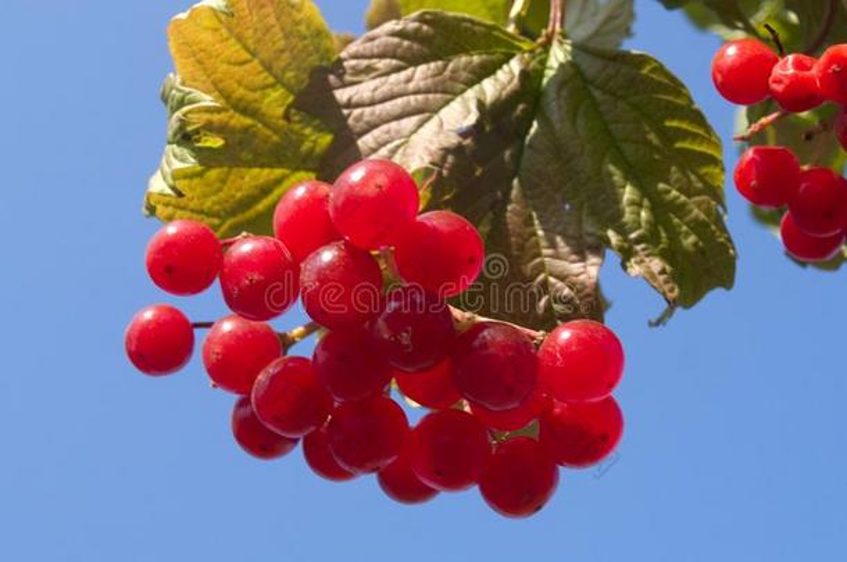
depth at the ripe red berry seen at 374,203: 16 cm
more distant of the berry bunch in background seen at 386,347 / the large green leaf seen at 539,154: The large green leaf
